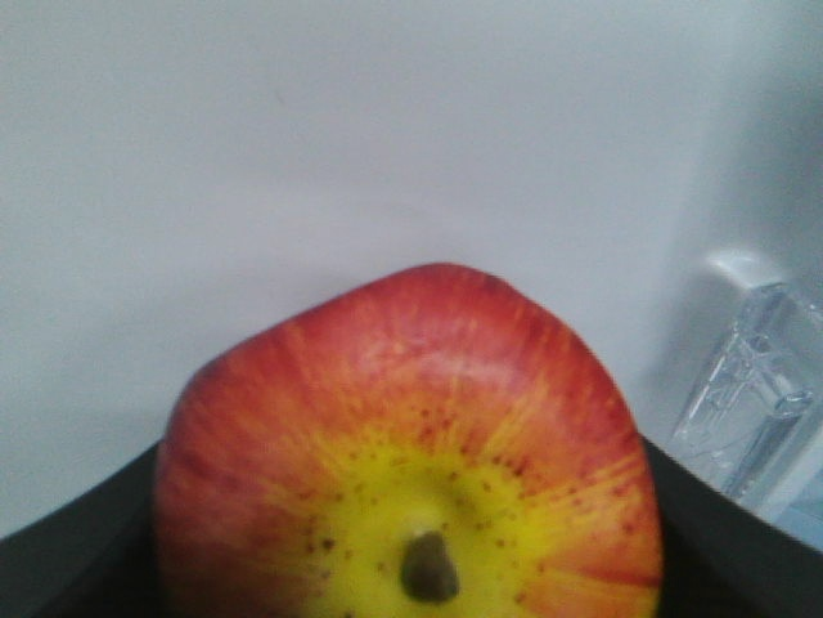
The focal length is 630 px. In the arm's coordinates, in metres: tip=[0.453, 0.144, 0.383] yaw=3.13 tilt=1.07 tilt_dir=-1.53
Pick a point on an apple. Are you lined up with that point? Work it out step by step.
Apple: at (412, 451)
Where the gripper would land if lowered straight down: (414, 449)
Error right in the picture ≈ 0.002 m
Error up in the picture ≈ -0.019 m
Picture right, in the arm's axes = (cos(yaw), sin(yaw)) = (cos(3.13), sin(3.13)) = (-1.000, 0.012)
Picture up, in the arm's axes = (-sin(yaw), cos(yaw)) = (-0.012, -1.000)
Move = error right × picture right + error up × picture up = 0.002 × (-1.000, 0.012) + (-0.019) × (-0.012, -1.000) = (-0.002, 0.019) m
New position = tip + move = (0.453, 0.144) + (-0.002, 0.019) = (0.451, 0.163) m
Distance to move = √((-0.002)² + 0.019²) = 0.019 m
Lined up (within 0.02 m)? 0.019 < 0.02, so yes
